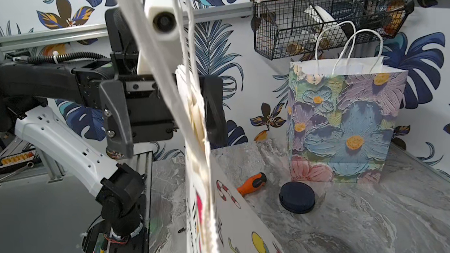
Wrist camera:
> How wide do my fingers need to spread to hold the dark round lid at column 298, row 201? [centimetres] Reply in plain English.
Side to side, the width of the dark round lid at column 298, row 201 is about 8 centimetres.
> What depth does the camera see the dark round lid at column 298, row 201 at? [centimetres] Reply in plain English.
Along the camera's viewing axis, the dark round lid at column 298, row 201 is 57 centimetres out.
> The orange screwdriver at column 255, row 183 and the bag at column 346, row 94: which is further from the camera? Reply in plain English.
Comparing the orange screwdriver at column 255, row 183 with the bag at column 346, row 94, the object at greater depth is the orange screwdriver.
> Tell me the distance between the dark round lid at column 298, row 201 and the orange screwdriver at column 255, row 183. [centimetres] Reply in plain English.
From the dark round lid at column 298, row 201 to the orange screwdriver at column 255, row 183 it is 11 centimetres.
